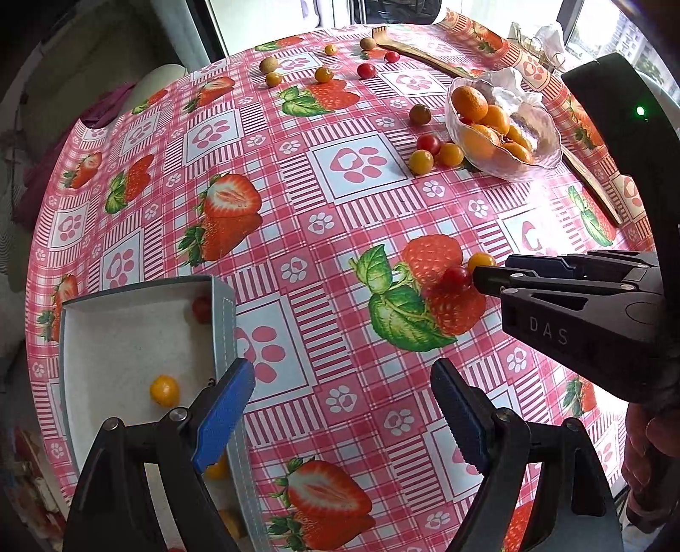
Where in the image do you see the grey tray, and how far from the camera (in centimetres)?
221,323, 14.8 cm
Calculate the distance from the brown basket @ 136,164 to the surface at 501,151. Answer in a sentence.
I can't spot any brown basket.
